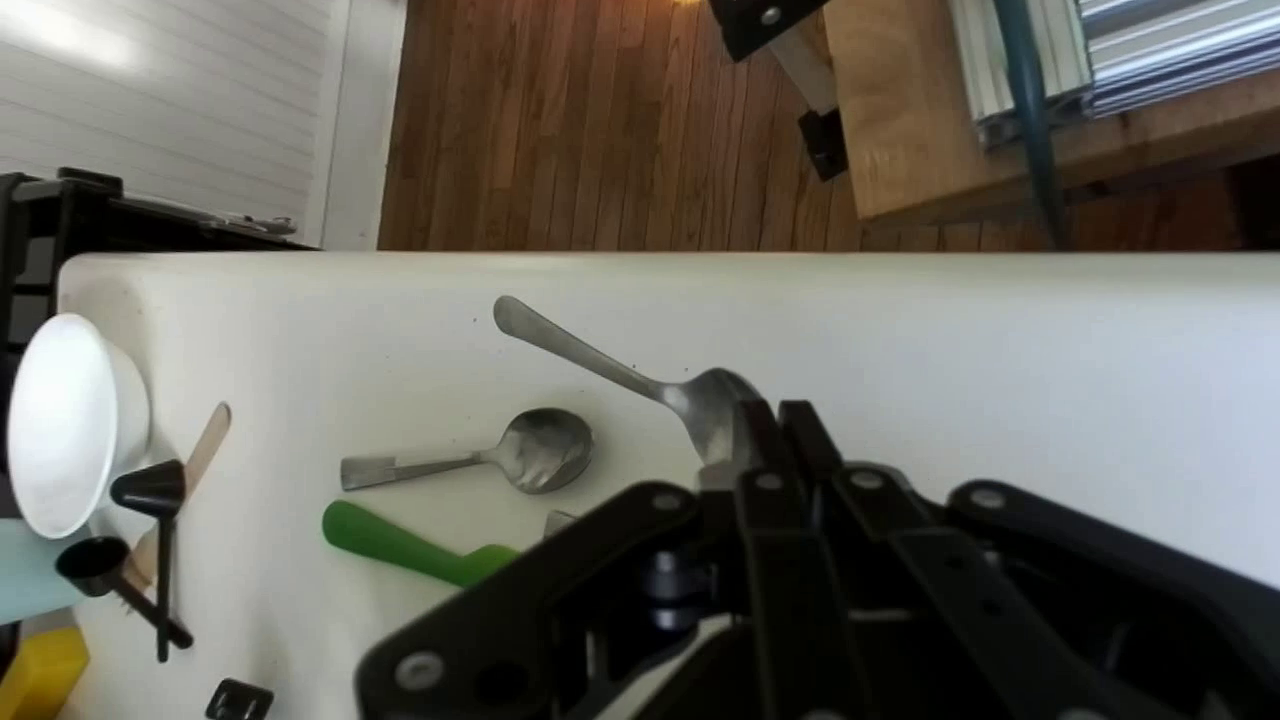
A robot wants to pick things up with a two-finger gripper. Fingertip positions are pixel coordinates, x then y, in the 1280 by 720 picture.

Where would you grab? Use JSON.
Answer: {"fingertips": [[547, 519], [552, 383]]}

